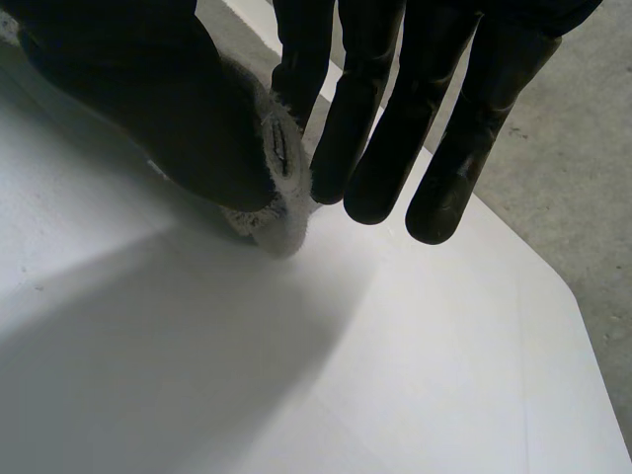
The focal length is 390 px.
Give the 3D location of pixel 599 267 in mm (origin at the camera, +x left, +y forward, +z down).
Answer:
(-440, 590, 51)

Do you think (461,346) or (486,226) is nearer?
(461,346)

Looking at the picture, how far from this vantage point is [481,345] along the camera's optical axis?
0.29 metres

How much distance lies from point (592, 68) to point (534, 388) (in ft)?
1.48

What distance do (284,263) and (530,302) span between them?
1.089ft

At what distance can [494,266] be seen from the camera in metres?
0.42

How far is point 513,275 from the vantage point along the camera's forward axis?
1.455 ft

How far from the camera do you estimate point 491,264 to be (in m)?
0.42

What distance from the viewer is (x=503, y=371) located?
283 mm

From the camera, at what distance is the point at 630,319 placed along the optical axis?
596 mm

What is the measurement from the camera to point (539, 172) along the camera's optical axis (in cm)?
58.2

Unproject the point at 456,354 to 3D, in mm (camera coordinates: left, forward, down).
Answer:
(-96, 258, 80)

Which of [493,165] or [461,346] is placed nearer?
[461,346]

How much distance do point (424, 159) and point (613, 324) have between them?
0.40 metres

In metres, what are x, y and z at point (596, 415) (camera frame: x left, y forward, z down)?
(-0.257, 0.349, 0.164)

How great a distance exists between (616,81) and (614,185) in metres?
0.14

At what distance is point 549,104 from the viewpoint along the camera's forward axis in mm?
548

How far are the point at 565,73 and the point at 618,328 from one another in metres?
0.40

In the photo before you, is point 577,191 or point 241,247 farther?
point 577,191

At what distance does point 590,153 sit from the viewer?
1.792ft
